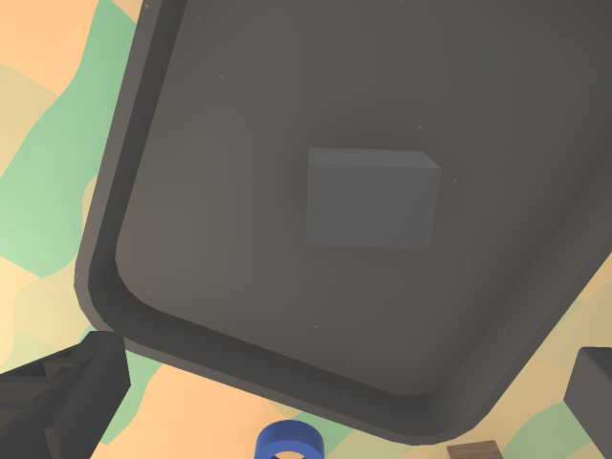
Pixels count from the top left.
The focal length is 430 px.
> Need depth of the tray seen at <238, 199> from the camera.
26.3 centimetres
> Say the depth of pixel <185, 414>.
33.0 centimetres
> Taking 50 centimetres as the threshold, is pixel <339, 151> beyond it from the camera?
Nope
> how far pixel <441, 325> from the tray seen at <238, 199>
16.0 centimetres
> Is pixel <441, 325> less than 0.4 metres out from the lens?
Yep
